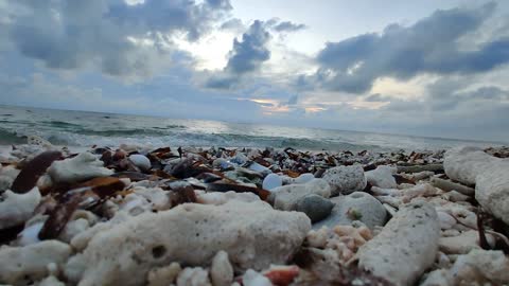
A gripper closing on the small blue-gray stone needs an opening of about 40 millimeters.
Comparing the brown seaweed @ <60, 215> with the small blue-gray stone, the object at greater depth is the small blue-gray stone.
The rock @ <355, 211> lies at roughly 404 millimeters from the camera.
